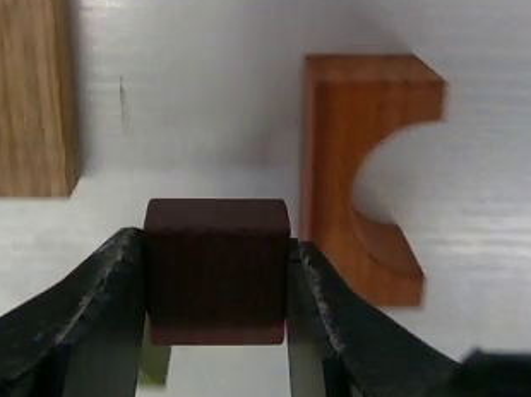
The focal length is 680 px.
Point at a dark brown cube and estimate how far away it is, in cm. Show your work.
Location: (214, 254)
Endpoints: (217, 199), (217, 344)
Size in the image = 344 − 199 = 145 px
Actual size ≈ 3.1 cm
Distance = focal length × actual size ÷ size in the image = 680 × 3.1 ÷ 145 = 14.5 cm
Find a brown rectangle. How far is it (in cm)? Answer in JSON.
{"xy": [0, 24], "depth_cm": 15.8}
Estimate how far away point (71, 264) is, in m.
0.20
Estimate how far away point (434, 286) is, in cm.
20.2
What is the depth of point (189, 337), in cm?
14.5
